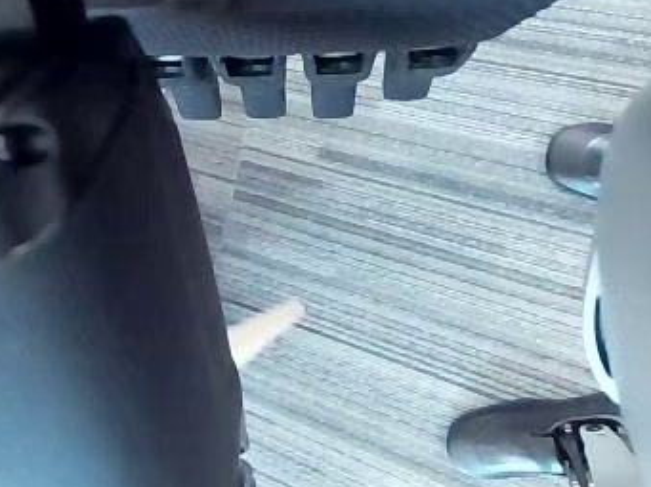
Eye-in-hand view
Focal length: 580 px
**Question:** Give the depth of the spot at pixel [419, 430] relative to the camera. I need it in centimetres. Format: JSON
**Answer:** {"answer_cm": 62.1}

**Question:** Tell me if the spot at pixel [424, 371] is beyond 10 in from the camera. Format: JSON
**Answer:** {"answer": true}

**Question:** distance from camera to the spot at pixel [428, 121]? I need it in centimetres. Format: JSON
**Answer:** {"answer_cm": 58.2}

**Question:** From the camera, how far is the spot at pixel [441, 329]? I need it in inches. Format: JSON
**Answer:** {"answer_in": 23.7}

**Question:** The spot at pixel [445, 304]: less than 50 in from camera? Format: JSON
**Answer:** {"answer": true}

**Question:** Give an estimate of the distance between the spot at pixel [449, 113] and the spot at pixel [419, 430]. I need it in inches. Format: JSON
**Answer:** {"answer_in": 12.8}

